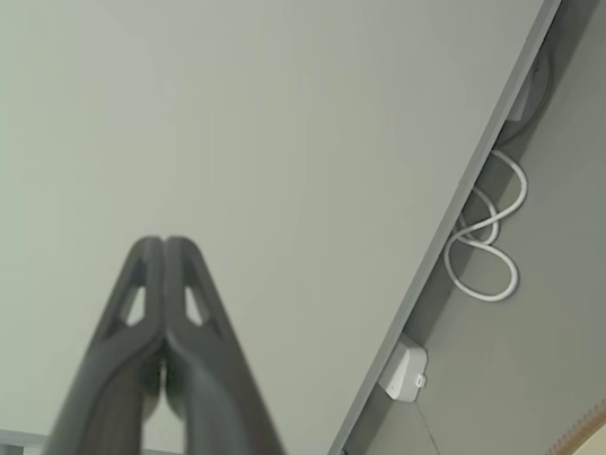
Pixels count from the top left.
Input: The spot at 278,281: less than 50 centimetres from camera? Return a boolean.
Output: False
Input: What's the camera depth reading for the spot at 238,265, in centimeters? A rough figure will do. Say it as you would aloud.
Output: Seventy-nine centimetres.
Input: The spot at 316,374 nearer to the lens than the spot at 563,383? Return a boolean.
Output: False
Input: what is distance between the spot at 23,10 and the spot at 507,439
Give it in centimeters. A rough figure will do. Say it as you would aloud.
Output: Seventy-eight centimetres.
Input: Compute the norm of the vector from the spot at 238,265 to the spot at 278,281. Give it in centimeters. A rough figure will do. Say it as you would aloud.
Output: Seven centimetres.
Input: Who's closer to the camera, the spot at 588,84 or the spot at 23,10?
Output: The spot at 23,10.
